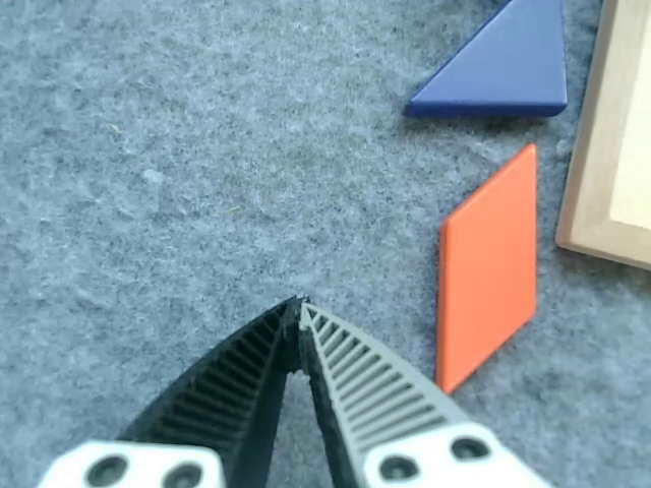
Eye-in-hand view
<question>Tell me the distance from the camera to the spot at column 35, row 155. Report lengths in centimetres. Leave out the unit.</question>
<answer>13.7</answer>
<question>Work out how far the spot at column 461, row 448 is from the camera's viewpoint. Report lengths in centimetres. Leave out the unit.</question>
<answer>7.6</answer>
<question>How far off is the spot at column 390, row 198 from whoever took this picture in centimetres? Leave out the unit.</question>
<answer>13.7</answer>
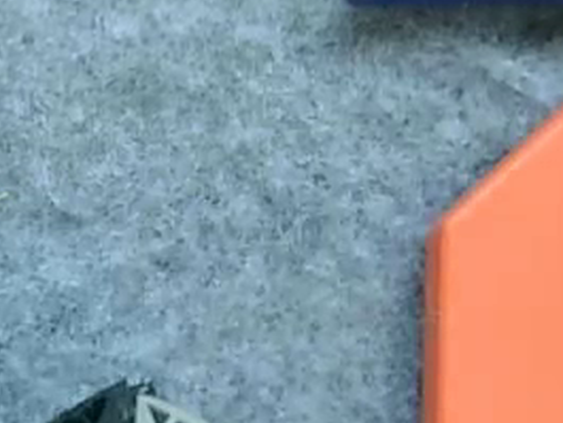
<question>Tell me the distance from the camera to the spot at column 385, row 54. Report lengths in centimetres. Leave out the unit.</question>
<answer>14.3</answer>
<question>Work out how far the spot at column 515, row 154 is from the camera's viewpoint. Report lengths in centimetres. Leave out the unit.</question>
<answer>13.5</answer>
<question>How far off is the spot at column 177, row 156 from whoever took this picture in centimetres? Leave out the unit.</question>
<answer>13.7</answer>
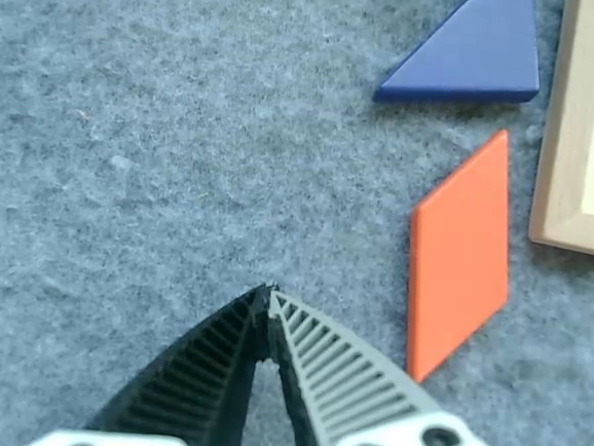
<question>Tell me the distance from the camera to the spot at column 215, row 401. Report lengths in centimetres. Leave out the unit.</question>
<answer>8.8</answer>
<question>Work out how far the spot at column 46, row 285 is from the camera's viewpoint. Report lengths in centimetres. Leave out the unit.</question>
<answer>13.3</answer>
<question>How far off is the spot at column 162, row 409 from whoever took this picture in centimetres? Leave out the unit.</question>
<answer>8.5</answer>
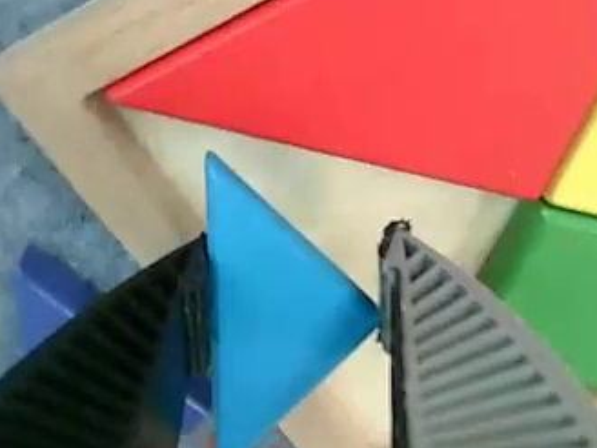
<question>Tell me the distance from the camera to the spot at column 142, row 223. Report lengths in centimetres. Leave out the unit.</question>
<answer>13.1</answer>
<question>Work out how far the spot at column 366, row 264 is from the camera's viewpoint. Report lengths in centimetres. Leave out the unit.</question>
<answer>14.7</answer>
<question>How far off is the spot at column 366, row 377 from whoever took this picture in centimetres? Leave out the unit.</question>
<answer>16.4</answer>
